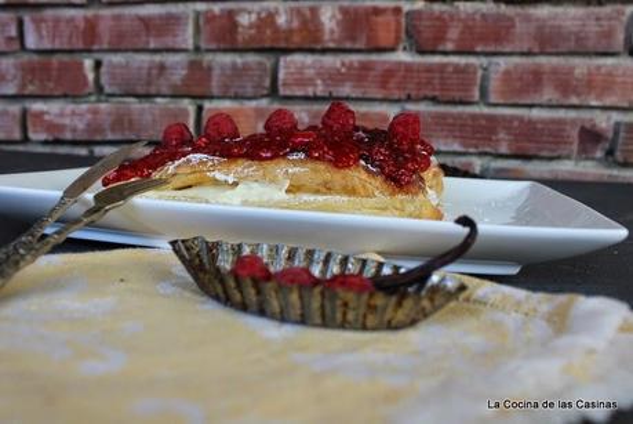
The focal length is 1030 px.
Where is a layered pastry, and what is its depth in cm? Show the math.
Pixel: (298, 166)
Edges: (108, 174), (439, 169)
Size in pixels = √((439 - 108)² + (174 - 169)²) = 331 px
Real size ≈ 18.9 cm
Depth = focal length · real size / size in pixels = 1030 · 18.9 / 331 = 58.8 cm
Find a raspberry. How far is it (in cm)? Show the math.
Pixel: (350, 282)
Edges: (327, 281), (373, 285)
Size in pixels = √((373 - 327)² + (285 - 281)²) = 46 px
Real size ≈ 1.8 cm
Depth = focal length · real size / size in pixels = 1030 · 1.8 / 46 = 40.3 cm
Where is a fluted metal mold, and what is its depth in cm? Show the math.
Pixel: (310, 299)
Edges: (184, 265), (454, 299)
Size in pixels = √((454 - 184)² + (299 - 265)²) = 272 px
Real size ≈ 10.9 cm
Depth = focal length · real size / size in pixels = 1030 · 10.9 / 272 = 41.3 cm
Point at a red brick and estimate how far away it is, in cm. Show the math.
Pixel: (519, 28)
Edges: (408, 28), (624, 31)
Size in pixels = √((624 - 408)² + (31 - 28)²) = 216 px
Real size ≈ 19.0 cm
Depth = focal length · real size / size in pixels = 1030 · 19.0 / 216 = 90.6 cm
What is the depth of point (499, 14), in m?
0.913
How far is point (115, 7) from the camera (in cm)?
98.5
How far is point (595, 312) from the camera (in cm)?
40.4
